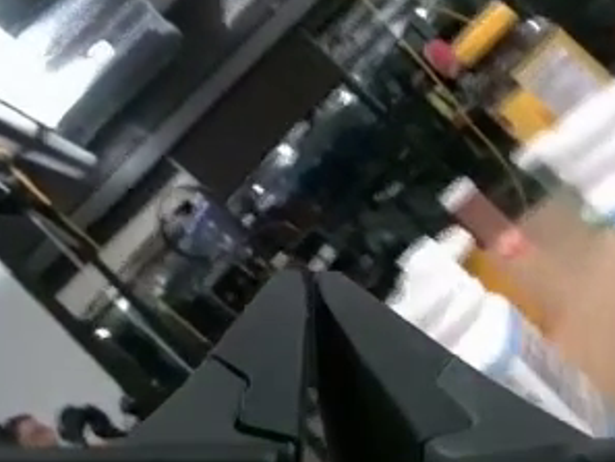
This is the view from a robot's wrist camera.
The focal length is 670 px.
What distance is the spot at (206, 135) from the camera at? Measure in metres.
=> ~3.94 meters
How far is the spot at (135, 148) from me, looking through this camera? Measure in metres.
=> ~3.88 meters
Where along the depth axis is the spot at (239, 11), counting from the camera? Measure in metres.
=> ~3.98 meters
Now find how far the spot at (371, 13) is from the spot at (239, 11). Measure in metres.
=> ~0.80 meters
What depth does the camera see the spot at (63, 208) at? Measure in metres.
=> ~3.80 meters
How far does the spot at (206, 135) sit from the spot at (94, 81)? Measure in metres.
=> ~0.71 meters
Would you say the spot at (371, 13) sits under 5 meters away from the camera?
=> Yes
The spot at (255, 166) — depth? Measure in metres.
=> ~3.94 meters
